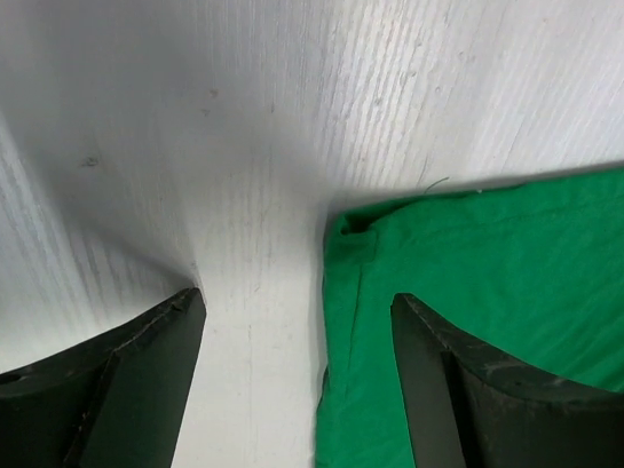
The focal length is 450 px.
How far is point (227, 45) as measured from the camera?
0.340 ft

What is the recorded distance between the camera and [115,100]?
10.3 cm

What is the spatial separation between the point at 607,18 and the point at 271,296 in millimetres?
137

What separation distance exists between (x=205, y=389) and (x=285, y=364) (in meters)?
0.04

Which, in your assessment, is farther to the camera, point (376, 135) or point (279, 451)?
point (279, 451)

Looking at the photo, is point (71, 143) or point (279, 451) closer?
point (71, 143)

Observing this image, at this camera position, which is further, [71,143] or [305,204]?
[305,204]

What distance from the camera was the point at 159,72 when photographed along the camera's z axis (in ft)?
0.34

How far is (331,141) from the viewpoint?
12.9 cm

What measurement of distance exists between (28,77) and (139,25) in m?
0.03

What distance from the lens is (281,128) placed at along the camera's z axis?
4.78 inches

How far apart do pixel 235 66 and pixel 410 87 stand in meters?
0.05

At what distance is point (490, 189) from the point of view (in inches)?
6.43

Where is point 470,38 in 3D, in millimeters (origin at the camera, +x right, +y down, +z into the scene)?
(43, -53, 122)

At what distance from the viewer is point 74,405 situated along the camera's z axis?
0.07 metres

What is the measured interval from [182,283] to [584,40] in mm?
144

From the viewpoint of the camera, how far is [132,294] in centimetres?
14.2

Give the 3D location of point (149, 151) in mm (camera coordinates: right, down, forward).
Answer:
(-41, -21, 114)

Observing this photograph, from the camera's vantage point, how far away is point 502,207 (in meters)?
0.17

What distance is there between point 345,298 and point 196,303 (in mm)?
58

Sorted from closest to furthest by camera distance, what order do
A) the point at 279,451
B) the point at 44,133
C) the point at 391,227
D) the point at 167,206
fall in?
the point at 44,133 → the point at 167,206 → the point at 391,227 → the point at 279,451

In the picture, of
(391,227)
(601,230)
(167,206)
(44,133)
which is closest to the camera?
(44,133)

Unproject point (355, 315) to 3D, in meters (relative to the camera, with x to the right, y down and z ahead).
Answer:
(0.017, 0.033, 0.180)
